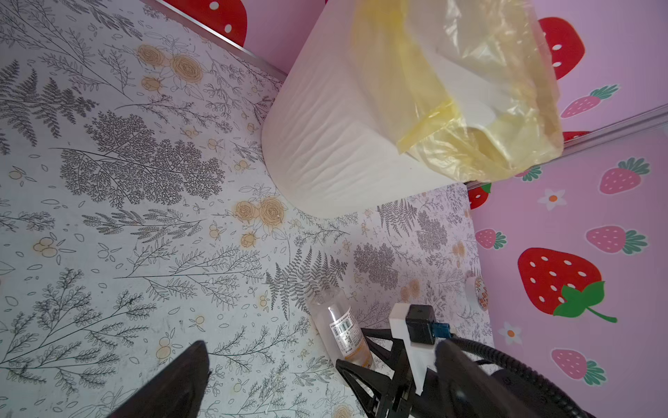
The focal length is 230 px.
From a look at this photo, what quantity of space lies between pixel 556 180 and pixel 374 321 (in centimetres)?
70.8

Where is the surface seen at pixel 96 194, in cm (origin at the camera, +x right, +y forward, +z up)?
(-23.9, 24.5, 2.5)

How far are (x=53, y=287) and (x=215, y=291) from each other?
0.460 feet

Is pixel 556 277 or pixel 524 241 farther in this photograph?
pixel 524 241

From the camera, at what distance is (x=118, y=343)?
23.1 centimetres

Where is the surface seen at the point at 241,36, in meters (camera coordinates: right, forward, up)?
(-0.140, 0.397, 0.292)

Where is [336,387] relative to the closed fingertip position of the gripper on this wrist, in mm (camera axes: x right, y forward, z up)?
(20, 268, -190)

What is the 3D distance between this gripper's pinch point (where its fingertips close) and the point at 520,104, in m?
0.177

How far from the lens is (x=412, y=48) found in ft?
0.510

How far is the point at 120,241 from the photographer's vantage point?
0.248m

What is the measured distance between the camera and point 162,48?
316mm

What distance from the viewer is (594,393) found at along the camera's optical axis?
575mm

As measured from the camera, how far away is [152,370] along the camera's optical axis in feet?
0.792

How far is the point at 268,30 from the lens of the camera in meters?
0.390

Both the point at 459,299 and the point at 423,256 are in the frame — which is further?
the point at 459,299

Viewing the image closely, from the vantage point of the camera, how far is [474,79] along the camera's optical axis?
0.146 m

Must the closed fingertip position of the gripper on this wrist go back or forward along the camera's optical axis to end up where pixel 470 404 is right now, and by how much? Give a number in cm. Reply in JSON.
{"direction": "back", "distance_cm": 2.0}

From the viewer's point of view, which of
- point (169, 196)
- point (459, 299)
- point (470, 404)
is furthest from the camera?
point (459, 299)

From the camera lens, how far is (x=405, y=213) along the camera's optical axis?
0.572 metres

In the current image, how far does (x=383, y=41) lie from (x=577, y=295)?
2.752 ft

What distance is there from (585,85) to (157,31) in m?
0.798

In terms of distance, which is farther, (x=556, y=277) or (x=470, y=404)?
(x=556, y=277)

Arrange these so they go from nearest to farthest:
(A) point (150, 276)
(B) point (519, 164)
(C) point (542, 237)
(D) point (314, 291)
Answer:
(B) point (519, 164) → (A) point (150, 276) → (D) point (314, 291) → (C) point (542, 237)

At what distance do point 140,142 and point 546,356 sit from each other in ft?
3.352

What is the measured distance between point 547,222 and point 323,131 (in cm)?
80.5

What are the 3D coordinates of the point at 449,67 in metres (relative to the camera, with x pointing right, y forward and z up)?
(0.080, 0.148, 0.091)

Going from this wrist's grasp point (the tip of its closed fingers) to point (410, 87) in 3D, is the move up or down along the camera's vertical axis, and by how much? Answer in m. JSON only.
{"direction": "up", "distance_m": 0.137}
